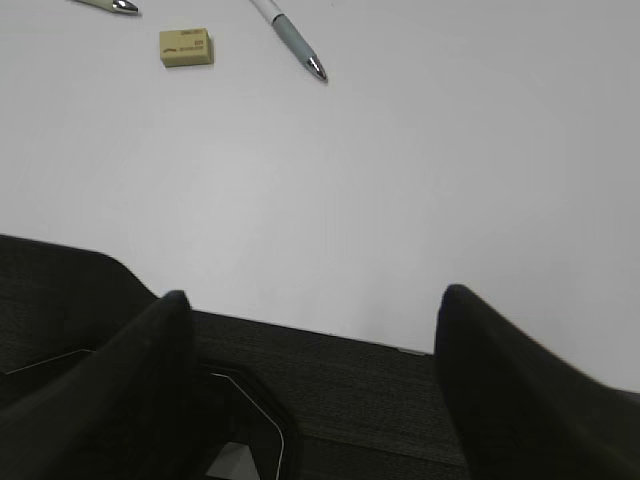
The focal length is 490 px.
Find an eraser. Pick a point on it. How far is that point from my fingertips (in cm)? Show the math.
Where the fingertips would meet: at (317, 324), depth ≈ 12.1 cm
Eraser: at (187, 47), depth ≈ 32.8 cm
Forward = object depth - fingertip depth = 32.8 - 12.1 = 20.7 cm
Right of the fingertips ≈ -8.8 cm
Down from the fingertips ≈ -14.1 cm
Total distance = √(forward² + right² + down²) = √(20.7² + (-8.8)² + (-14.1)²) = 26.5 cm
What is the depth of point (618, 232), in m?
0.31
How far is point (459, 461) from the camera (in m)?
0.92
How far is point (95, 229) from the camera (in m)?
0.31
